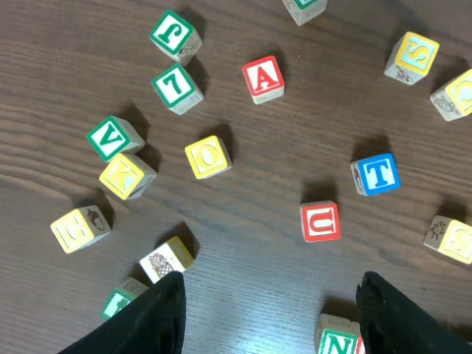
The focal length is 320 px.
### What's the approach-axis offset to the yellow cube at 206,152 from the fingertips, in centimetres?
18.4

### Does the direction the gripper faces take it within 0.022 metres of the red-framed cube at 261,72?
no

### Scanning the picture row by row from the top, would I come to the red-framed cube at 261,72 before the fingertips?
yes

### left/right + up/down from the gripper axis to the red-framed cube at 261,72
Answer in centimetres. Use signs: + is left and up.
0.6, 3.3

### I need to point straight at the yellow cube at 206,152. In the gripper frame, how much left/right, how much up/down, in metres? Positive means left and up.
0.053, -0.029

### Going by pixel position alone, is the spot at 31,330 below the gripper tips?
yes

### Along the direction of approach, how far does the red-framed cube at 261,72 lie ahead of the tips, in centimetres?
21.2

